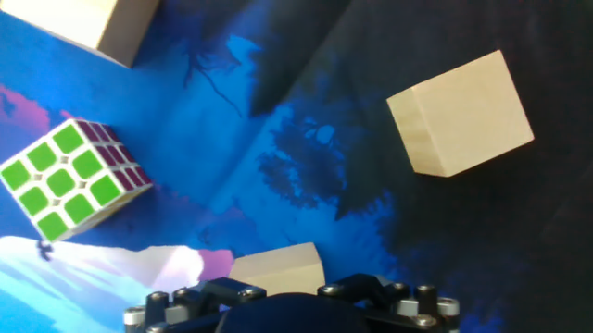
### How wide must the gripper open to fit around the block located at (458, 112)? (in inches) No need to be exact. Format: JSON
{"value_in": 3}

### Find the distance between the block located at (458, 112) and the camera. (in inches) No need to be exact. Format: JSON
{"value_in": 10}

